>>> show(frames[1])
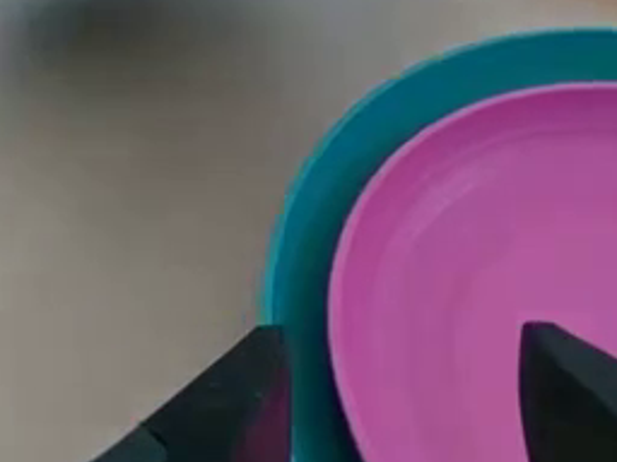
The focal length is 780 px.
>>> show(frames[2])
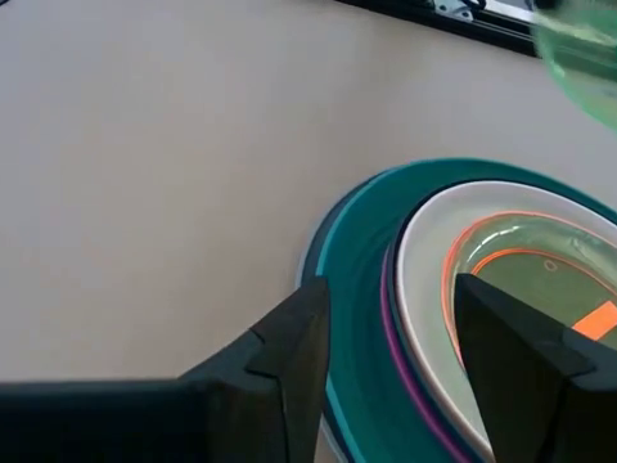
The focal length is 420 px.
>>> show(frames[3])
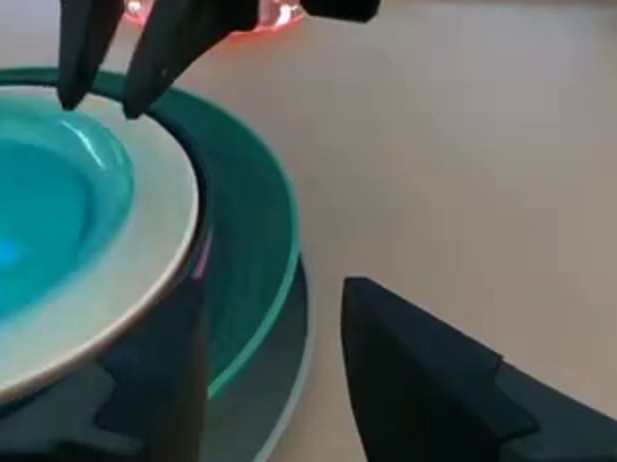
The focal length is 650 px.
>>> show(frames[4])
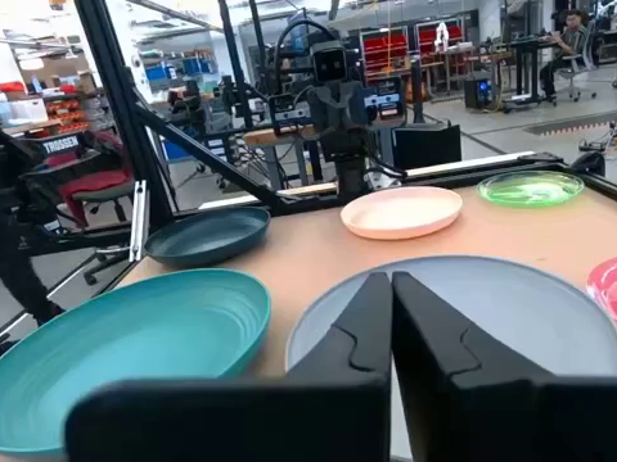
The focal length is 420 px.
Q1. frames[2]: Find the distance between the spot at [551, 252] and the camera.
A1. 23.6 centimeters

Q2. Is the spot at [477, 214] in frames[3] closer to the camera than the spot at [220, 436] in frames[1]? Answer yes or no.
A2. no

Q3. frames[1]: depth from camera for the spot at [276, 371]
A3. 9.0 centimeters

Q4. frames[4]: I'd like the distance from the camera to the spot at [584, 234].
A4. 48.0 centimeters

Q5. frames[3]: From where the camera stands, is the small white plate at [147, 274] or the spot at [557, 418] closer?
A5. the spot at [557, 418]

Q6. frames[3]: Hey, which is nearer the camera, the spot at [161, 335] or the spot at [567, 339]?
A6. the spot at [161, 335]

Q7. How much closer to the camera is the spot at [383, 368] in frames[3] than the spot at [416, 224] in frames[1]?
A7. 13.9 centimeters

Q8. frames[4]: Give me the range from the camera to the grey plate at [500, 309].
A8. 37.0 centimeters

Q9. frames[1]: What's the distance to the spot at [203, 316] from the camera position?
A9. 22.9 centimeters

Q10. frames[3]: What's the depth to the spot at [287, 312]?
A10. 24.1 centimeters

